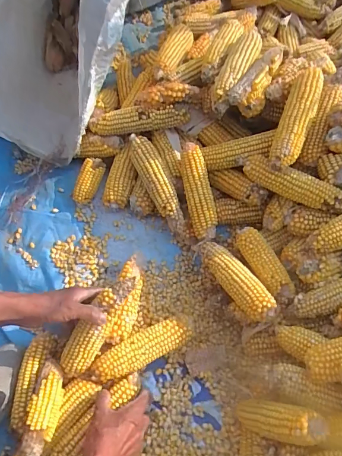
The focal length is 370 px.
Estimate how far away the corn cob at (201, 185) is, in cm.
60.3
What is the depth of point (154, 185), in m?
0.596
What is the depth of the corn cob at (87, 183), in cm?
66.0
